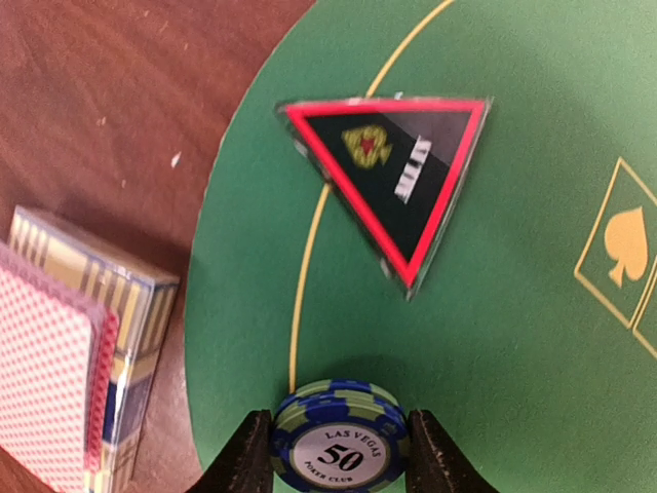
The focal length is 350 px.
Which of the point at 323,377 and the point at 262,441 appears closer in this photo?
the point at 262,441

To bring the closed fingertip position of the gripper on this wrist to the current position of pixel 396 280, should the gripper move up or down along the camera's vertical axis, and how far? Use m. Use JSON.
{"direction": "up", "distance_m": 0.044}

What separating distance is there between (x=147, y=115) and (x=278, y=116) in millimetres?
49

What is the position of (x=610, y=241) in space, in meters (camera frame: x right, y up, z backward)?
(0.106, 0.001, -0.105)

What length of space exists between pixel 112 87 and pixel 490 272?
0.153m

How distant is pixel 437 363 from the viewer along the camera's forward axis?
0.102 metres

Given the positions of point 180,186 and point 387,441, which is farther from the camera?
point 180,186

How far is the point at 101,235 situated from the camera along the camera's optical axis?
10.4 centimetres

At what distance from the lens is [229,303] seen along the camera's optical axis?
4.03 inches

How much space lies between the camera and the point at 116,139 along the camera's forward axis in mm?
106

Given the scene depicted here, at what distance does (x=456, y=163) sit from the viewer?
9.5 centimetres

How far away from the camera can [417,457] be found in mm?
67

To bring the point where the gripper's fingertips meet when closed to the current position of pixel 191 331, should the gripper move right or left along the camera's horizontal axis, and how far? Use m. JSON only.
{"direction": "left", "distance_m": 0.047}

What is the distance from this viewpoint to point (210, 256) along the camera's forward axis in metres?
0.103

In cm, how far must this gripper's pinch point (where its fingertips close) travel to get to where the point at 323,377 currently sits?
1.7

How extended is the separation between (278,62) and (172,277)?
0.258ft

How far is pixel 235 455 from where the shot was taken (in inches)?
2.64

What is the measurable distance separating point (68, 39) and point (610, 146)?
0.786 feet

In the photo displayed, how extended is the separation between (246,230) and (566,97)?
129mm

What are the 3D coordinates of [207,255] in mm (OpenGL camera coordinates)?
(-39, -3, -103)

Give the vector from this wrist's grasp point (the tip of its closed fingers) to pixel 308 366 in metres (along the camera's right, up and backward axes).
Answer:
(-0.009, 0.017, -0.010)

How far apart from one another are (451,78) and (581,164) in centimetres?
5.9

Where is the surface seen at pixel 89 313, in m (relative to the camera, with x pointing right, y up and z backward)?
(-0.062, -0.018, -0.073)

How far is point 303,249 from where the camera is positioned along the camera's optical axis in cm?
10.3
